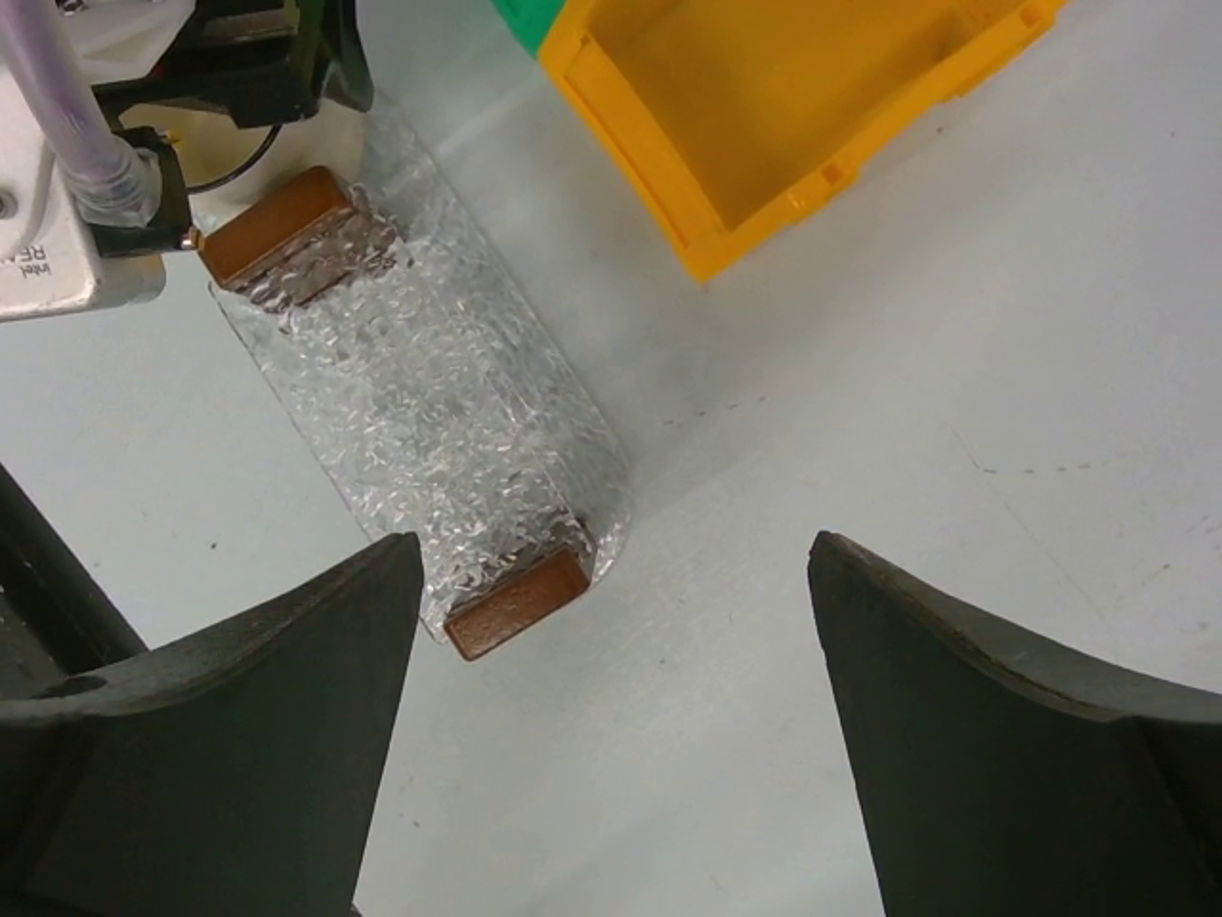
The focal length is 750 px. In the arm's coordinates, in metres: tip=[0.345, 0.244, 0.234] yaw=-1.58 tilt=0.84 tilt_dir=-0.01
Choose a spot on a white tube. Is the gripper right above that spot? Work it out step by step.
White tube: at (117, 186)
Where the gripper would land: (624, 479)
Offset right in the picture ≈ -0.098 m
Offset up in the picture ≈ 0.073 m
Picture right, in the arm's axes = (cos(yaw), sin(yaw)) = (cos(-1.58), sin(-1.58)) = (-0.009, -1.000)
Picture up, in the arm's axes = (-sin(yaw), cos(yaw)) = (1.000, -0.009)
Move = offset right × picture right + offset up × picture up = -0.098 × (-0.009, -1.000) + 0.073 × (1.000, -0.009) = (0.074, 0.097) m
New position = tip + move = (0.345, 0.244) + (0.074, 0.097) = (0.419, 0.341) m
Length of the move = √(0.074² + 0.097²) = 0.122 m
Lined up (within 0.02 m)? 0.122 ≥ 0.02, so no
